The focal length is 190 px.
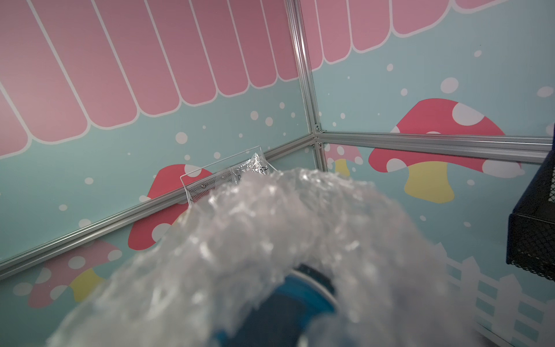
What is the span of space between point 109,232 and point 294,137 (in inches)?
23.53

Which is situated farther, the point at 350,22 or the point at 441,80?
the point at 350,22

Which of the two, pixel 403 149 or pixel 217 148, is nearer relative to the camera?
pixel 403 149

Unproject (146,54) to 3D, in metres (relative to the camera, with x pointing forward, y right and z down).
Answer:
(0.489, -0.319, -0.268)

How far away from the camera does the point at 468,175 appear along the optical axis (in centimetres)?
39.9

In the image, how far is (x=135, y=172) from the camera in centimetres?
51.4

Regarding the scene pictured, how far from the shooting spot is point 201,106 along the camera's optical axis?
1.847 ft

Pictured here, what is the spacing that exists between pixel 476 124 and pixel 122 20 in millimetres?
788

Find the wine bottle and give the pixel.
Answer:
(302, 289)

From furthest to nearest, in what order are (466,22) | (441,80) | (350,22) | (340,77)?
(340,77), (350,22), (441,80), (466,22)

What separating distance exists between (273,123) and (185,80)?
29.0 cm

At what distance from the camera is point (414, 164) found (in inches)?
19.08

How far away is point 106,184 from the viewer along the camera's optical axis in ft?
1.606

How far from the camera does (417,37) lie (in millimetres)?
395

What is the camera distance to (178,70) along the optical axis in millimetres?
525

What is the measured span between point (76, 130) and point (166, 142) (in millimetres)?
185

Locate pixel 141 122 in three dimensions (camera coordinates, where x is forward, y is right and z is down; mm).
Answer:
(504, -342, -110)

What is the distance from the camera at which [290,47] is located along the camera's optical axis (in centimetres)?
65.3
